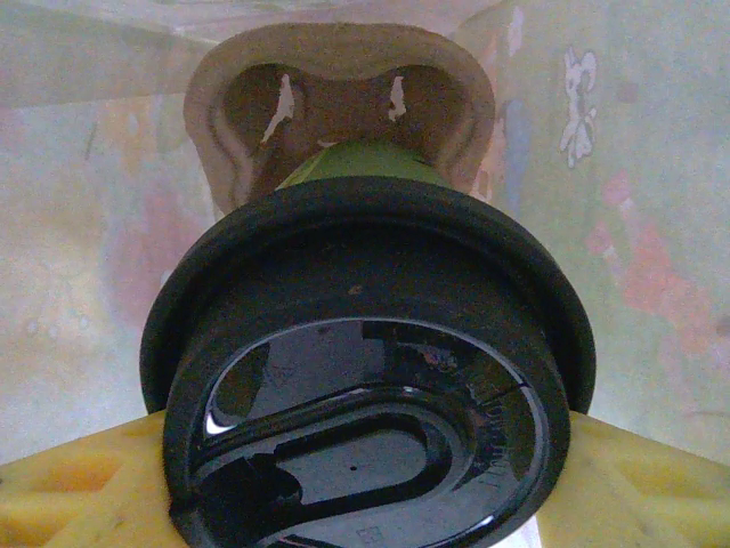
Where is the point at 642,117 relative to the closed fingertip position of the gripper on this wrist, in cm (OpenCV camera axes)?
(13.2, -10.8, 11.7)

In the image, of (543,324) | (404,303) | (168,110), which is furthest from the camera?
(168,110)

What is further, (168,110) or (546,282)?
(168,110)

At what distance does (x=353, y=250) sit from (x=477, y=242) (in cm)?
2.3

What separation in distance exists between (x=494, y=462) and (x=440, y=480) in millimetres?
10

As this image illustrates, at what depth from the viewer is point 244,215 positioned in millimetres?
77

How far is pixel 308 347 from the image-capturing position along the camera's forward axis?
73 millimetres

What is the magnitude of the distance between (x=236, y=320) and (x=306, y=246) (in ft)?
0.06

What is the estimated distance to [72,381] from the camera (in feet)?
0.89

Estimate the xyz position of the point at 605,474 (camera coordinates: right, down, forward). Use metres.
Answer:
(0.036, 0.030, 0.066)

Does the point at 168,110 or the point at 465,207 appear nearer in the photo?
the point at 465,207

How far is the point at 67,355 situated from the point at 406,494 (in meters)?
0.25

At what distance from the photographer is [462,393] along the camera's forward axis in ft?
0.25

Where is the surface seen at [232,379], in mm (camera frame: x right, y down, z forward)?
(-22, 18, 74)

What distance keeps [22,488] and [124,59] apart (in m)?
0.20

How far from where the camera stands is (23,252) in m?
0.23

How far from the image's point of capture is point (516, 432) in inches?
3.02

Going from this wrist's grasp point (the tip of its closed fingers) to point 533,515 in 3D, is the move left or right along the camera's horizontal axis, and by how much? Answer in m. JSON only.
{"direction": "right", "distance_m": 0.031}

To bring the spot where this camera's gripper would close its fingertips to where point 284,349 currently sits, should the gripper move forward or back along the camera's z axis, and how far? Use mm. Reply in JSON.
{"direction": "back", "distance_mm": 20}

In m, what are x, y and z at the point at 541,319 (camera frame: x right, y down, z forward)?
(0.035, 0.009, 0.087)

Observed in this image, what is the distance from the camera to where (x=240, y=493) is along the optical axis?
0.08 meters

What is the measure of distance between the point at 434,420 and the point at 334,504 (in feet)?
0.09

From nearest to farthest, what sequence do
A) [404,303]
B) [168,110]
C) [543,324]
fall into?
[404,303]
[543,324]
[168,110]

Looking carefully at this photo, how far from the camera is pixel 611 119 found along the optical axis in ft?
0.69

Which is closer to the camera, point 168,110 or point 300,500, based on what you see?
point 300,500

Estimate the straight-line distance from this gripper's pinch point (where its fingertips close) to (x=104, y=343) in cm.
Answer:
22.5

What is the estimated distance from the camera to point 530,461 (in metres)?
0.08
